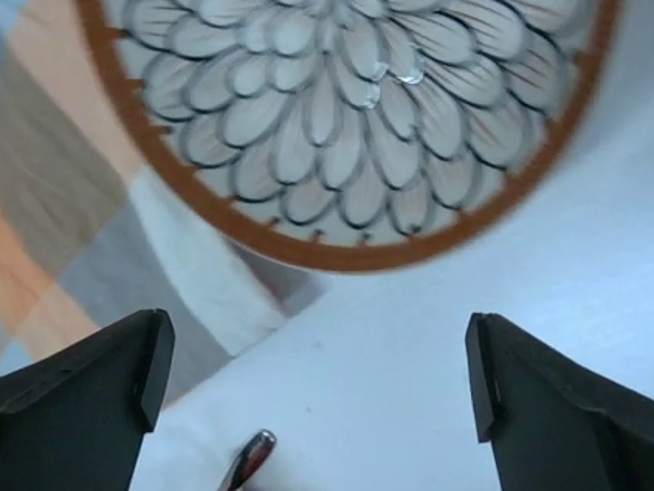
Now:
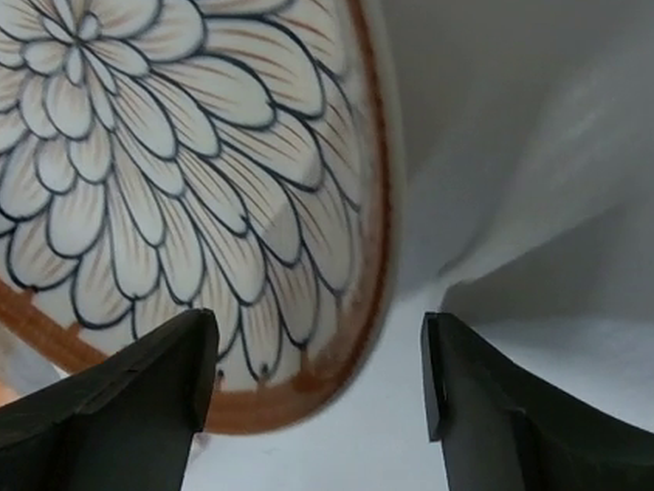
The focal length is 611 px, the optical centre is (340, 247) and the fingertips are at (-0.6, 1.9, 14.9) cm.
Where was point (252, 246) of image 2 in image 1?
[415, 148]
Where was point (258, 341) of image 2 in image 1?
[405, 209]
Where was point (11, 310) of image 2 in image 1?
[174, 178]
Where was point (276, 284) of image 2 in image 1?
[432, 173]
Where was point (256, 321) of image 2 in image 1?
[405, 198]
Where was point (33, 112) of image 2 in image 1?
[253, 31]
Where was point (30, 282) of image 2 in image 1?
[195, 160]
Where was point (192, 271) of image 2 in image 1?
[350, 166]
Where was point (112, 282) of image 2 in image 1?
[267, 170]
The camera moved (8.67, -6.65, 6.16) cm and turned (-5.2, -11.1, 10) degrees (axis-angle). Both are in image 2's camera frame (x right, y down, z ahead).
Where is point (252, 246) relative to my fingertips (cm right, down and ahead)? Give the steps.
Same point in image 1: (415, 148)
Lens distortion: small
Corrected for the turn = (415, 148) rotated by (5.2, 11.1, -10) degrees = (517, 62)
Disparity in x = 517 - 252 = 265 px
Pixels from centre = 517 - 340 = 177 px
Depth = (focal length × move right - pixels from centre × move ahead) / disparity = (611 × 8.67 - 177 × 6.16) / 265 = (5297.37 - 1090.32) / 265 = 4207.05 / 265 = 15.9 cm
Right of the camera = (x - centre x) × depth / focal length = (252 - 340) × 15.9 / 611 = -2.3 cm
Down from the camera = (y - centre y) × depth / focal length = (246 - 247) × 15.9 / 611 = 0.0 cm
From the fingertips = (right, down, depth) - fingertips = (-2.3, 0.0, 15.9) - (-0.6, 1.9, 14.9) = (-1.7, -1.9, 1.0) cm
Is that point where the fingertips would close? no
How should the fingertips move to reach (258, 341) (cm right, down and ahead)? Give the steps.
Same point in image 1: (405, 209)
Lens distortion: small
Corrected for the turn = (405, 209) rotated by (5.2, 11.1, -10) degrees = (517, 128)
Disparity in x = 517 - 258 = 259 px
Pixels from centre = 517 - 340 = 177 px
Depth = (focal length × move right - pixels from centre × move ahead) / disparity = (611 × 8.67 - 177 × 6.16) / 259 = (5297.37 - 1090.32) / 259 = 4207.05 / 259 = 16.2 cm
Right of the camera = (x - centre x) × depth / focal length = (258 - 340) × 16.2 / 611 = -2.2 cm
Down from the camera = (y - centre y) × depth / focal length = (341 - 247) × 16.2 / 611 = 2.5 cm
From the fingertips = (right, down, depth) - fingertips = (-2.2, 2.5, 16.2) - (-0.6, 1.9, 14.9) = (-1.6, 0.6, 1.3) cm
Is that point where the fingertips would close? maybe
